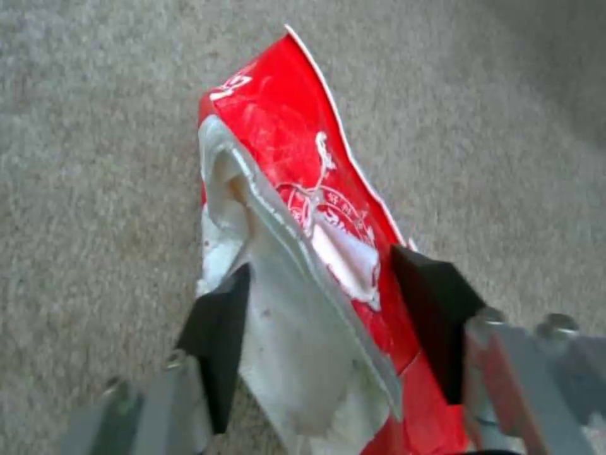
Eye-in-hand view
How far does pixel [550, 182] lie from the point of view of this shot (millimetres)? Around 211 mm.
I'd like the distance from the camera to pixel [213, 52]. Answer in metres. Maybe 0.139 m.
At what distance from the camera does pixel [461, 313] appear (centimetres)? Depth: 7.8 cm.
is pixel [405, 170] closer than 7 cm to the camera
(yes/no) no
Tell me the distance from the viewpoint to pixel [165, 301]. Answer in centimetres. It's about 11.2 cm away.
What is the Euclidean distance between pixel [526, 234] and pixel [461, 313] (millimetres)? That's roughly 150 mm.
